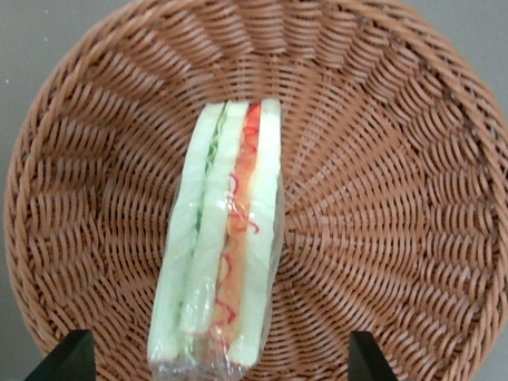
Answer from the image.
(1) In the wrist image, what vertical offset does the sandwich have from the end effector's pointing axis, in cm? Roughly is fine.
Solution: 3 centimeters up
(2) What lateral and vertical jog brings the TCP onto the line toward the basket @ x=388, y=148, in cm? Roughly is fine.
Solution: 10 centimeters to the right / 6 centimeters up
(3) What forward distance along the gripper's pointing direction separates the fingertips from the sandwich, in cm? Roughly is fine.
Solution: ~3 centimeters
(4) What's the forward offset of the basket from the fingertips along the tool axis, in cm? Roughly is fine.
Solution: ~12 centimeters
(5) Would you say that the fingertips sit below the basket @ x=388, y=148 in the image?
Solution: yes
